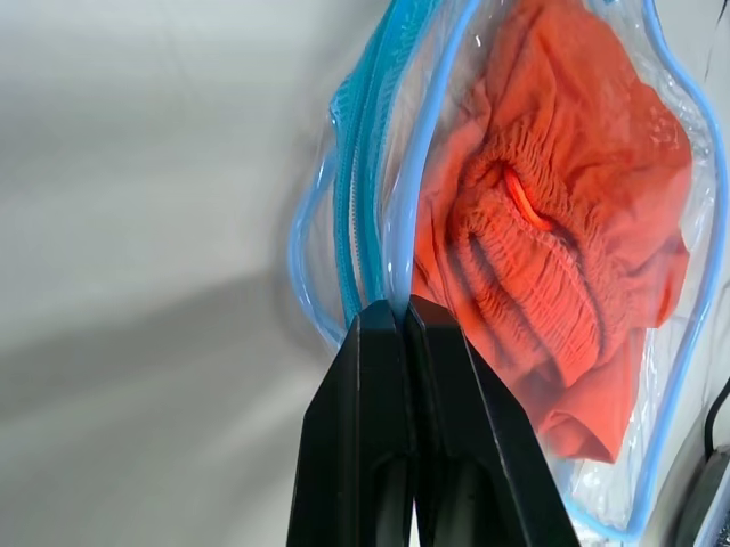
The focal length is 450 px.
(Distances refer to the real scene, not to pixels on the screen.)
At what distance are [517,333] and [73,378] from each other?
118mm

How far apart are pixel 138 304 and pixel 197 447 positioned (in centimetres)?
3.9

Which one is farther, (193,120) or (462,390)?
(193,120)

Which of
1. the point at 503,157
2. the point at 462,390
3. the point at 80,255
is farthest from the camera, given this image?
the point at 503,157

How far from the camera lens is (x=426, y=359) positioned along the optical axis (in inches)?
2.76

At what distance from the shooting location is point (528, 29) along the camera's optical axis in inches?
5.77

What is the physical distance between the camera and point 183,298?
4.40 inches

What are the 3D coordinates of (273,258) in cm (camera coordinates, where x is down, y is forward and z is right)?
(-0.4, 12.8, -2.5)

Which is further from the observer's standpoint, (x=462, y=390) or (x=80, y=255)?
(x=80, y=255)

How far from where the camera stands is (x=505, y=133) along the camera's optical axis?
138 mm

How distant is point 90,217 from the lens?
0.10 m

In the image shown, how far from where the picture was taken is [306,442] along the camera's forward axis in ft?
0.20

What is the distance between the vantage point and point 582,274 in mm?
150

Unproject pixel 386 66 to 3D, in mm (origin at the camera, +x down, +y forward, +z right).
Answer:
(-46, 100, 6)

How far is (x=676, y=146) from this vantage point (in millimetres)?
170

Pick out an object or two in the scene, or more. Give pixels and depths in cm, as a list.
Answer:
- wrinkled cloth (569, 227): 14.5 cm

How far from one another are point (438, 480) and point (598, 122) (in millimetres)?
145

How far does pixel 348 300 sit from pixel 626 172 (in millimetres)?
122
